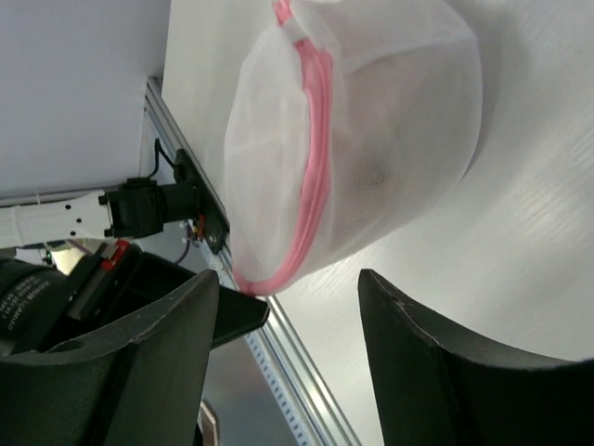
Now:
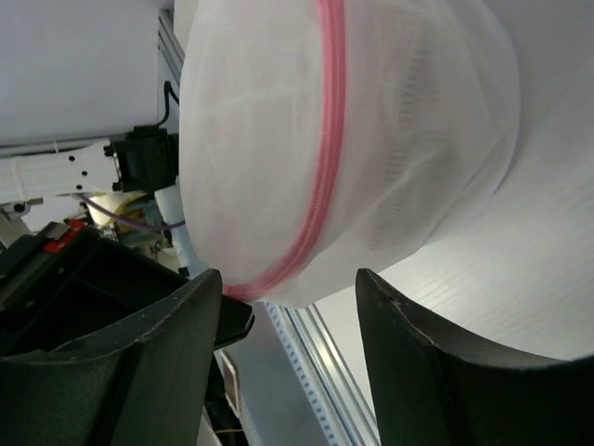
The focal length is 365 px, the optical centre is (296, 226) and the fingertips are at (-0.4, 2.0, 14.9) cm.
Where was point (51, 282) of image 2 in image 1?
[110, 293]
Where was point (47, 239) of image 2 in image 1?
[102, 258]
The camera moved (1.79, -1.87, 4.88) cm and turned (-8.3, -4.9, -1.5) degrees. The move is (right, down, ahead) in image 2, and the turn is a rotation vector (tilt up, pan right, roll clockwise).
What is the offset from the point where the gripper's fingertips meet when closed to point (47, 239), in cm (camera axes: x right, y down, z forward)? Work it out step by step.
Match in image 1: (102, 258)
Lens distortion: small
With the camera's turn undone = (102, 258) rotated by (8.3, 4.9, 1.5) degrees = (141, 200)
Parallax in x = 141 - 47 = 94 px
Pixels from centre = 141 - 296 = -155 px
Depth = (focal length * move right - pixels from centre * move ahead) / parallax = (365 * 1.79 - (-155) * 4.88) / 94 = (653.35 - (-756.4)) / 94 = 1409.75 / 94 = 15.0 cm
Right of the camera: about -10.4 cm
Down from the camera: about 0.5 cm
Offset = (right, down, depth) - fingertips = (-10.4, 0.5, 15.0) - (-0.4, 2.0, 14.9) = (-10.0, -1.5, 0.1) cm
If I closed now, would that point be between the fingertips? no
